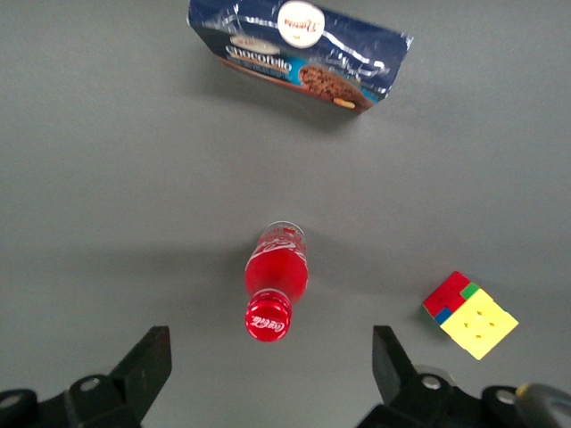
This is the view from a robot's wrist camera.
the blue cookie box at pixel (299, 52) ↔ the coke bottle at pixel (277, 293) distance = 16.8 cm
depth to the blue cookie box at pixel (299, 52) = 24.2 cm
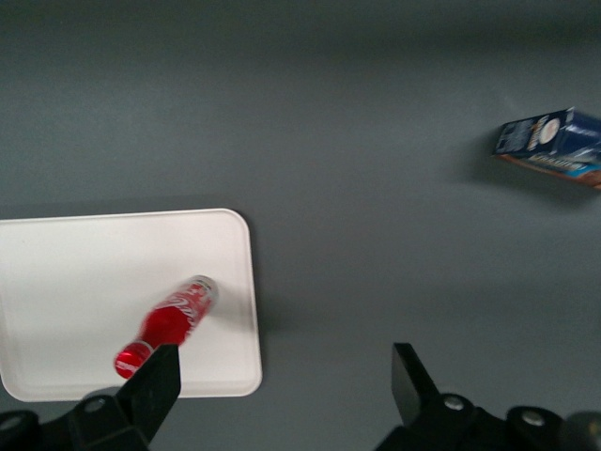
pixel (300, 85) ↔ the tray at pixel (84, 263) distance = 37.4 cm
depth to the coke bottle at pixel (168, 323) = 36.6 cm
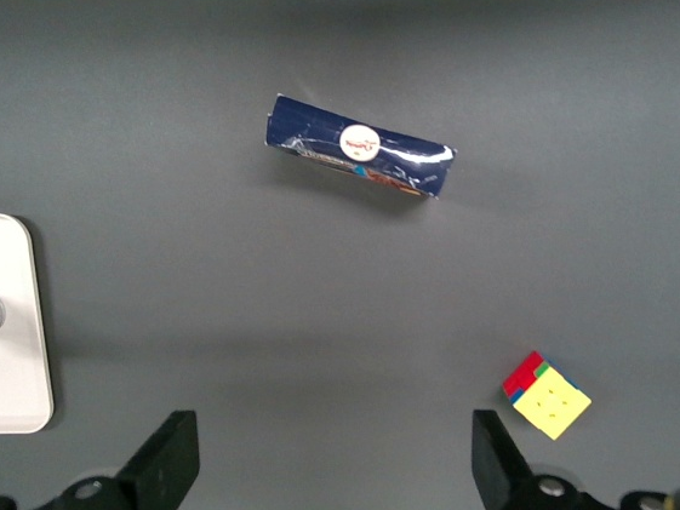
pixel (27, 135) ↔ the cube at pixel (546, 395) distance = 63.0 cm
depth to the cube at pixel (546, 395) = 45.5 cm
